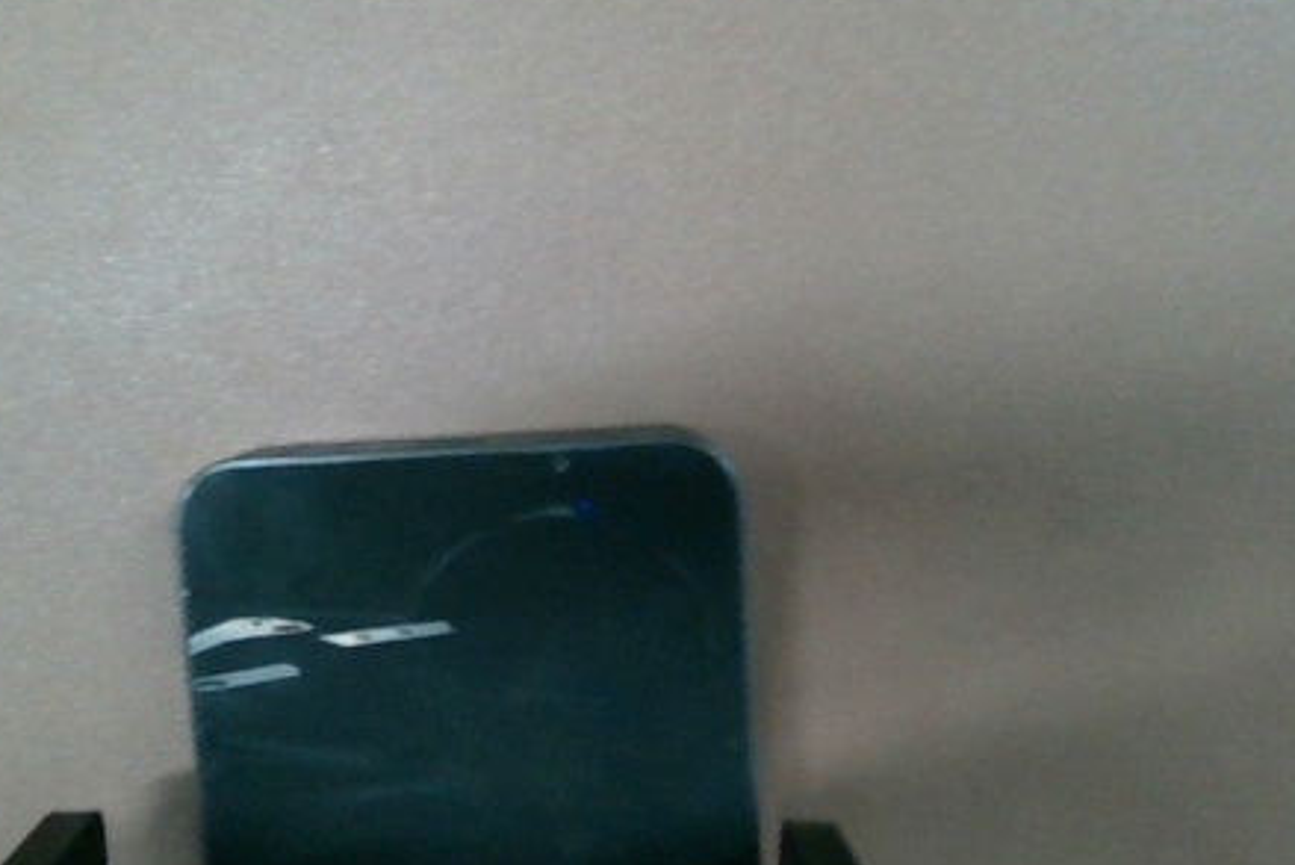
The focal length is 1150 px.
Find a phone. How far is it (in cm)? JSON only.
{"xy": [467, 648], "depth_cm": 14.5}
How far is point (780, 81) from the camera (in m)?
0.153
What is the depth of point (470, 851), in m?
0.147
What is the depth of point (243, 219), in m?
0.160
